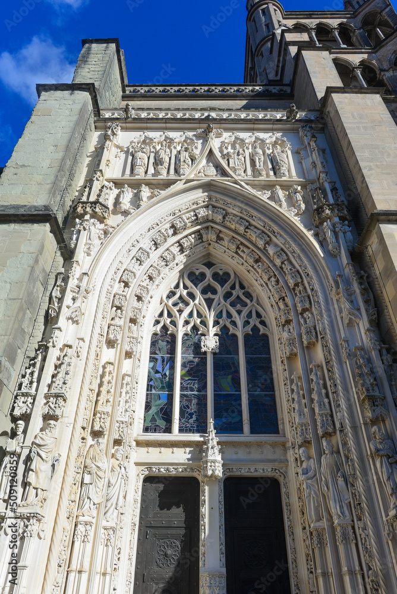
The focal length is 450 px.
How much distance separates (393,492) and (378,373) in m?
1.78

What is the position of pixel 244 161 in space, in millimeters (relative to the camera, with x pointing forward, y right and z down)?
(11250, 1152, -3382)

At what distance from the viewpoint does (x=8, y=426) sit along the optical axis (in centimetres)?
661

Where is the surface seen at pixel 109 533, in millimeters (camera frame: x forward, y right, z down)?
(6660, -1325, 3498)

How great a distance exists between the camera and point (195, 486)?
7.77 m

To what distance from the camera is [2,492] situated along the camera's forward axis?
241 inches

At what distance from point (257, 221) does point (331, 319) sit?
119 inches

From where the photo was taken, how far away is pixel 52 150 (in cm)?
988

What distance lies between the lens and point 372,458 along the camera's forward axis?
6.49 metres

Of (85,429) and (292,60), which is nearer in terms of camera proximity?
(85,429)

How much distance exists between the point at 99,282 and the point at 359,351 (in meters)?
4.85

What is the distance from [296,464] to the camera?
24.7 ft

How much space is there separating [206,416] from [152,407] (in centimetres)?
105

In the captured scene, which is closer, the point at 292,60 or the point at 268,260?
the point at 268,260

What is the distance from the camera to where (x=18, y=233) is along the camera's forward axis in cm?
823

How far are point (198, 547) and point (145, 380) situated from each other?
304 centimetres

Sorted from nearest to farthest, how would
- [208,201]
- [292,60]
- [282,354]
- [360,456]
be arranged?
1. [360,456]
2. [282,354]
3. [208,201]
4. [292,60]

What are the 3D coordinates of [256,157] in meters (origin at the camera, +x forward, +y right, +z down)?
(11.21, 1.44, -3.49)

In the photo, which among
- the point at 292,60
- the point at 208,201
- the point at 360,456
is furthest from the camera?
the point at 292,60

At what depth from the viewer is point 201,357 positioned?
366 inches

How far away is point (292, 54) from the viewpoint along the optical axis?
1669cm

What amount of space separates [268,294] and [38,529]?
19.9 feet

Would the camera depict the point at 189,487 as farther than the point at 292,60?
No
